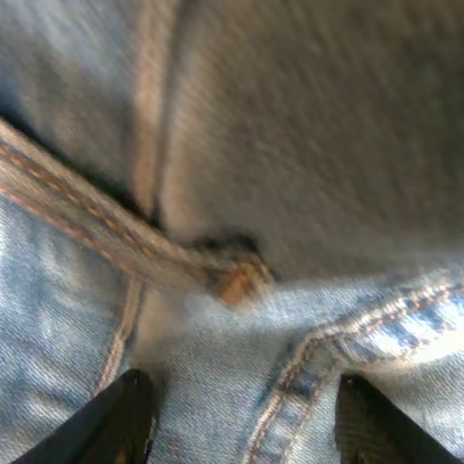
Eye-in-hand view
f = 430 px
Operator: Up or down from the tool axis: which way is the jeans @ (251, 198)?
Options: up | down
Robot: up
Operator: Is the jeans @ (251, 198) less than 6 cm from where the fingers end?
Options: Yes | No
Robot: Yes
